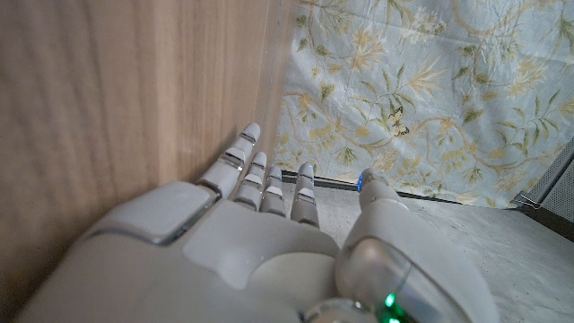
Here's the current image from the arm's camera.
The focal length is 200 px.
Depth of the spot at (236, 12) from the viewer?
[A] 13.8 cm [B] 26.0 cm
[A] 13.8 cm
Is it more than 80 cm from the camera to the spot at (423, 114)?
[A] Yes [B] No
[B] No
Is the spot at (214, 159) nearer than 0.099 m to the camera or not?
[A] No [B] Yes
[A] No
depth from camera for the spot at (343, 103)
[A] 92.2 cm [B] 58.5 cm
[B] 58.5 cm
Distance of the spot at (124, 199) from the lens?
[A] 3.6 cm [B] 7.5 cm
[B] 7.5 cm
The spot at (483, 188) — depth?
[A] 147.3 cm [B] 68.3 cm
[B] 68.3 cm
